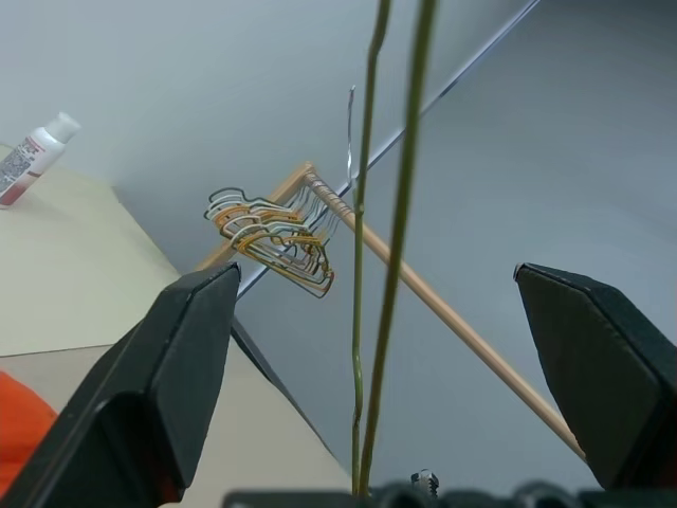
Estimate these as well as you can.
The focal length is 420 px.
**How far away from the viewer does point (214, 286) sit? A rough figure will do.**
0.09 metres

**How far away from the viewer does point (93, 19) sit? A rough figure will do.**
0.55 metres

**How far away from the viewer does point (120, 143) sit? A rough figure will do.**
0.72 metres

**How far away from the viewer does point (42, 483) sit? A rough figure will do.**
0.05 metres

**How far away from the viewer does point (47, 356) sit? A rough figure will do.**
0.36 metres

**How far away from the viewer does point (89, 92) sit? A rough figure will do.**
0.61 metres

